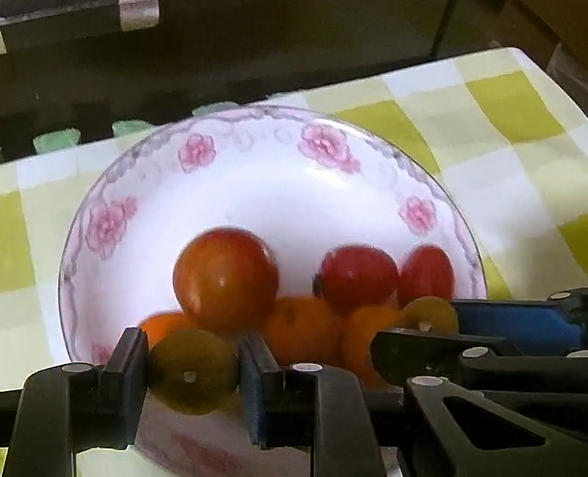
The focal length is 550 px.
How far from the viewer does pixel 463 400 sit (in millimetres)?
93

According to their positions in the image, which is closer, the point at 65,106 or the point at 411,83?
the point at 65,106

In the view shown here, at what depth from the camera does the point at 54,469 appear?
67mm

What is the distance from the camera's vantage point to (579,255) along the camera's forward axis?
0.292 meters

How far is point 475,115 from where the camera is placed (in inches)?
13.03

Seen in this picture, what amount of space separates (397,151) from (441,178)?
0.166 feet

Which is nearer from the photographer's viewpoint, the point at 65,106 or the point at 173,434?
the point at 173,434

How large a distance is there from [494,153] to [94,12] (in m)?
0.236

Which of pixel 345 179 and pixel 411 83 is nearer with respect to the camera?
pixel 345 179

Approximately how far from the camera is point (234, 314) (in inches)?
8.30

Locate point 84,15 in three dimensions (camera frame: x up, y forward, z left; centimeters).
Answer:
(9.8, 21.3, 8.9)

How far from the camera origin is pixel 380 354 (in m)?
0.175

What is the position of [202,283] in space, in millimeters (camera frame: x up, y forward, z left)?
(-17, 209, 35)

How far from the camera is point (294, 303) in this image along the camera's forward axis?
0.715 ft

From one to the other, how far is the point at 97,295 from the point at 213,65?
0.468 feet

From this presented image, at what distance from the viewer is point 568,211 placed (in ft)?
1.002

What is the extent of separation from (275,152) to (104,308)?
11.5 cm

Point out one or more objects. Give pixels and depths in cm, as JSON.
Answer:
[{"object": "small olive-brown fruit", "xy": [193, 371], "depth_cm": 13.8}]
